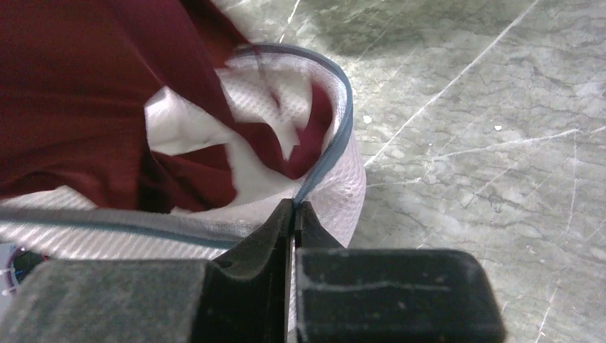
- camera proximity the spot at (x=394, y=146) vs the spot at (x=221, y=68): The spot at (x=221, y=68)
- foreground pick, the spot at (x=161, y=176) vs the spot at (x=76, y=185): The spot at (x=76, y=185)
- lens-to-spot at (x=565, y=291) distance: 7.8 inches
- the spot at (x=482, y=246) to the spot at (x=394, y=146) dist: 3.8 inches
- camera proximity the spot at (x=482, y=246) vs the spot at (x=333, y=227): The spot at (x=333, y=227)
